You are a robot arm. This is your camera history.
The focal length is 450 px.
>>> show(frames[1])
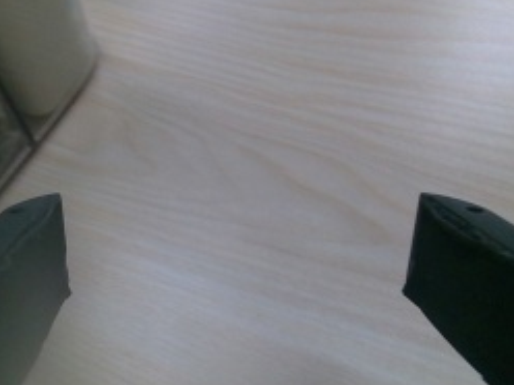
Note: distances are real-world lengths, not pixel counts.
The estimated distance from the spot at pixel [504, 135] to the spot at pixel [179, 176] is 0.138 meters.
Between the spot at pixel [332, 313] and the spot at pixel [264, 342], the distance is 0.026 meters.
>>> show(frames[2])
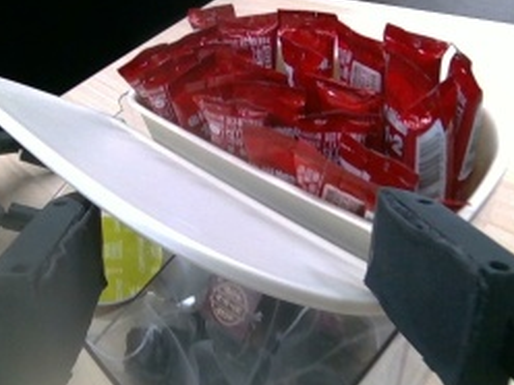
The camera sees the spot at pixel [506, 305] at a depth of 0.073 meters.
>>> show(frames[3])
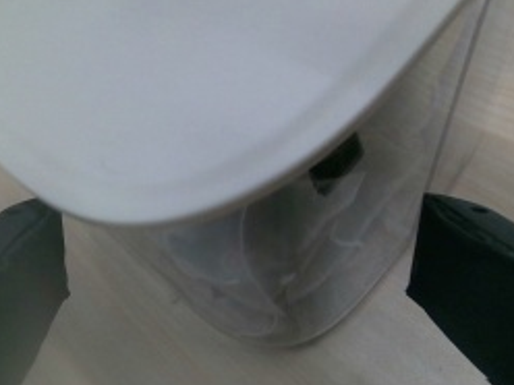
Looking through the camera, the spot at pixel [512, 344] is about 0.080 meters away.
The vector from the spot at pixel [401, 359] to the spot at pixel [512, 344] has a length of 0.085 meters.
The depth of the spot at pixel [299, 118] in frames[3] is 0.075 meters.
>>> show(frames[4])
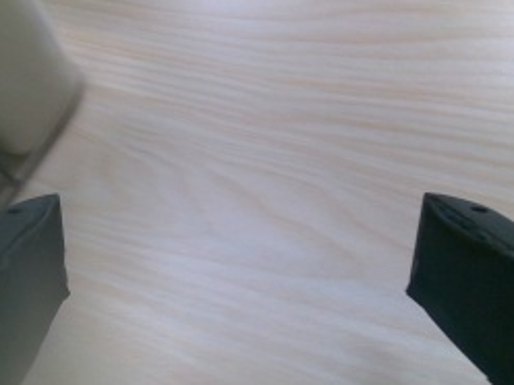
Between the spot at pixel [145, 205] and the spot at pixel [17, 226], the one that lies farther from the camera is the spot at pixel [145, 205].
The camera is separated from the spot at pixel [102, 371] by 0.150 meters.
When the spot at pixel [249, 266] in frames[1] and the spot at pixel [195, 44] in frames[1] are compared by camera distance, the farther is the spot at pixel [195, 44] in frames[1].
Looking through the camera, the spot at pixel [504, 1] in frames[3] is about 0.257 meters away.
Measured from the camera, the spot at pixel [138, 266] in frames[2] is 0.210 meters away.
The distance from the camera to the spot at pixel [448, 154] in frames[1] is 0.198 meters.
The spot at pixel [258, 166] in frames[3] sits 0.072 meters from the camera.
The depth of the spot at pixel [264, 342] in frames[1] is 0.152 meters.
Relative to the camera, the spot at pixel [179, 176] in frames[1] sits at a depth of 0.187 meters.
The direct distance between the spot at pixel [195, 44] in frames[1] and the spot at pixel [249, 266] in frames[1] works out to 0.127 meters.
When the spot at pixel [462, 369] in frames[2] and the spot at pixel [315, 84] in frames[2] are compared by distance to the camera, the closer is the spot at pixel [462, 369] in frames[2].
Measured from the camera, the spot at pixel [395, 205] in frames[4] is 0.173 meters away.
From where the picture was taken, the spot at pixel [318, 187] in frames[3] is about 0.101 meters away.
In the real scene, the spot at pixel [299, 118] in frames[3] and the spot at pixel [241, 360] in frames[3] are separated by 0.117 meters, point to point.
